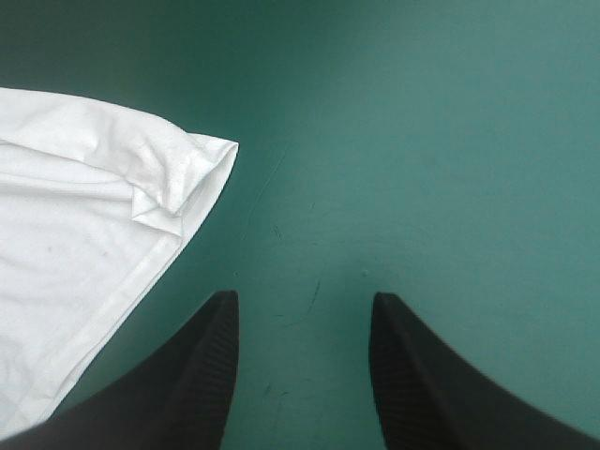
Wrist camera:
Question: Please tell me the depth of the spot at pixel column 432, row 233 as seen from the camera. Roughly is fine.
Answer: 14in

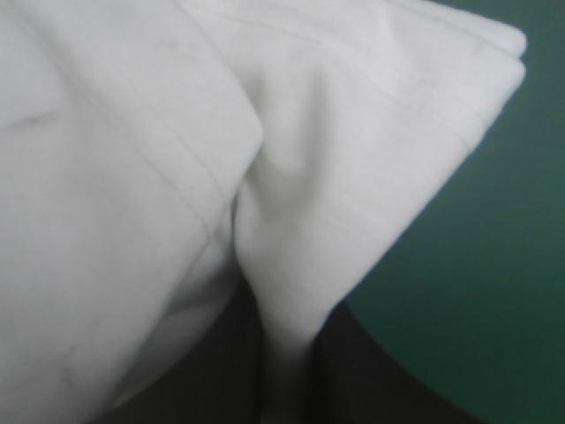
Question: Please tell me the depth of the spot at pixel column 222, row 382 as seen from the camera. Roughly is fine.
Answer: 3in

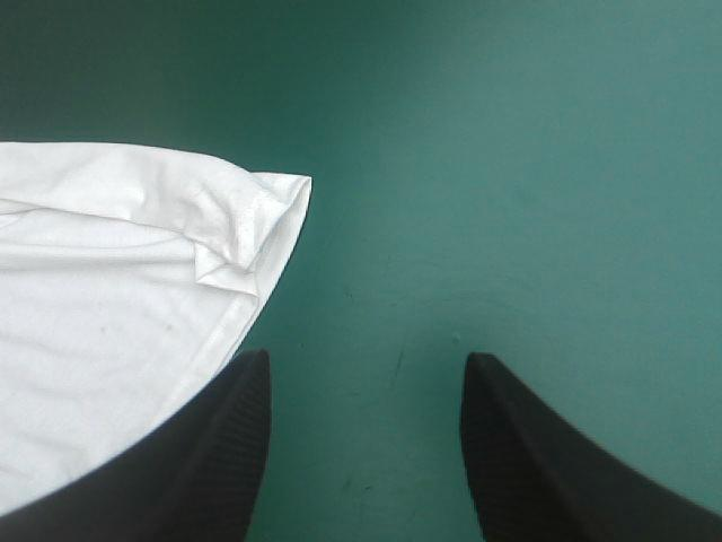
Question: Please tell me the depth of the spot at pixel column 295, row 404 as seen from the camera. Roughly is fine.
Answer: 13in

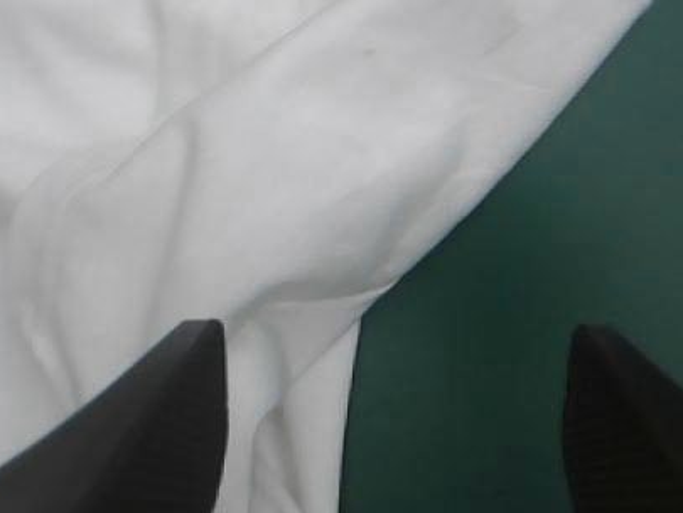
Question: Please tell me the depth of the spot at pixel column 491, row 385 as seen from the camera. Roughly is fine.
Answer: 10in

